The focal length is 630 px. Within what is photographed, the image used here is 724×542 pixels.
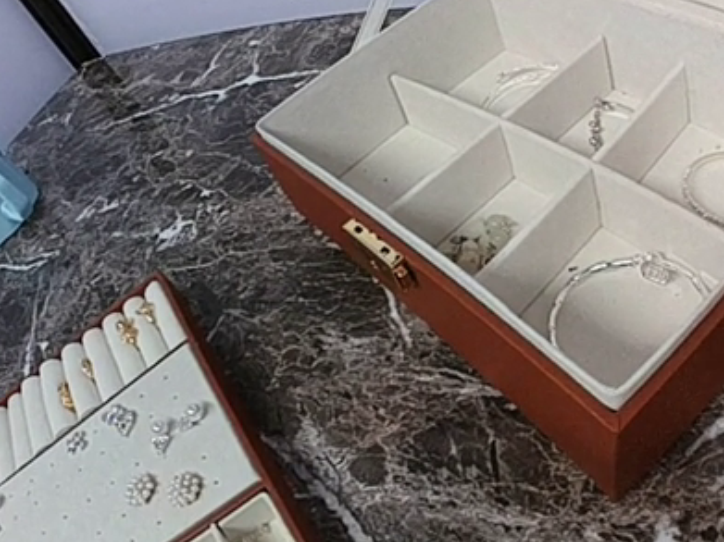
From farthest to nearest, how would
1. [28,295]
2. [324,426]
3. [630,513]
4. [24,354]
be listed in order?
[28,295] > [24,354] > [324,426] > [630,513]

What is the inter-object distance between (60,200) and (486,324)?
0.423 metres

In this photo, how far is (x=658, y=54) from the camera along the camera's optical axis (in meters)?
0.271

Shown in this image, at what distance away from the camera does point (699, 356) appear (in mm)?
165

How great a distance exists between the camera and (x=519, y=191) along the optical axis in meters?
0.294

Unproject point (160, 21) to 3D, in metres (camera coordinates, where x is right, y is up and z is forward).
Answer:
(-0.220, 0.288, 0.659)

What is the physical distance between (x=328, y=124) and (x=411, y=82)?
0.163ft

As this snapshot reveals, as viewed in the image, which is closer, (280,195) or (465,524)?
(465,524)

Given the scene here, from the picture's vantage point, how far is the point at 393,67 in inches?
13.14

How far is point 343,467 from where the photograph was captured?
24.2cm

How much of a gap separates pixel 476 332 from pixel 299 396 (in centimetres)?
9.8

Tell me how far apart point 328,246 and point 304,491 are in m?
0.132

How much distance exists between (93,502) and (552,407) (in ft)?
0.629

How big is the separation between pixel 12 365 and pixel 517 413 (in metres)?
0.320

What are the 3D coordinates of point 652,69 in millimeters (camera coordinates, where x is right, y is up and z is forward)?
(143, 98, 280)

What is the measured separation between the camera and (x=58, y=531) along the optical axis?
239 mm

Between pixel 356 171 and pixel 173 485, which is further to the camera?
pixel 356 171

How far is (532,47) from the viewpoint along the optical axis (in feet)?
1.140

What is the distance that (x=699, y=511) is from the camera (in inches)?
7.15

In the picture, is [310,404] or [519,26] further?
[519,26]

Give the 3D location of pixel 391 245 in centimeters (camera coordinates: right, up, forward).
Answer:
(1.1, 0.9, 22.9)

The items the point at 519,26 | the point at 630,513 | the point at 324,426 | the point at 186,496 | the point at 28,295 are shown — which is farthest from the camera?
the point at 28,295

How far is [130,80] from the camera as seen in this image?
1.961ft
